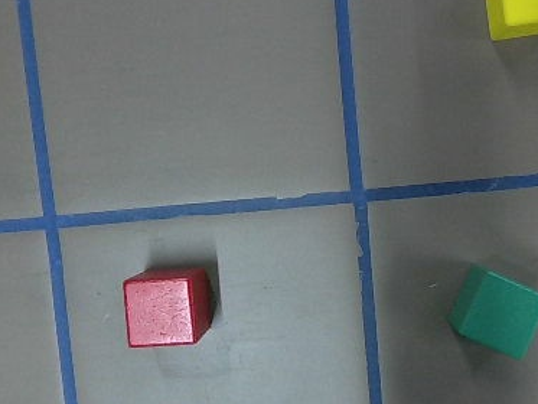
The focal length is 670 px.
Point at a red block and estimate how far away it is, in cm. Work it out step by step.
Location: (168, 302)
Endpoints: (126, 310), (211, 305)
Apparent span = √((211 − 126)² + (310 − 305)²) = 85 px
Actual span ≈ 6.3 cm
Distance from the camera = focal length × actual span ÷ apparent span = 670 × 6.3 ÷ 85 = 49.7 cm
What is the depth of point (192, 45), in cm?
50.4
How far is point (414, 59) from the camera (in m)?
0.502
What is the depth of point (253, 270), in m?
0.517
